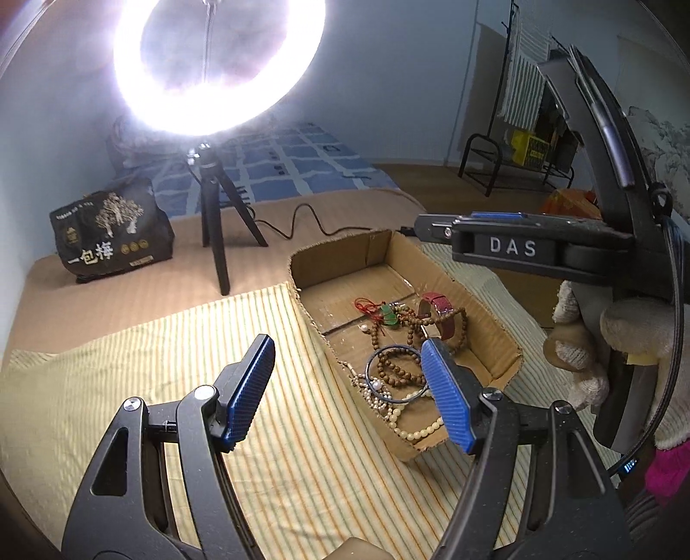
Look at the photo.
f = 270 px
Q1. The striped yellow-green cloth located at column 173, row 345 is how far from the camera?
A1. I'd estimate 10.5 inches.

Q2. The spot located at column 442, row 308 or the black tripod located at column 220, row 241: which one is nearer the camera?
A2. That's the spot located at column 442, row 308.

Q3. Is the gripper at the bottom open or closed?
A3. The gripper is open.

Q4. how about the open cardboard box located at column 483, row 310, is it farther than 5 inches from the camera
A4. yes

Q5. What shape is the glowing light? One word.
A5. Ring

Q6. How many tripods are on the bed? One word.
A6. One

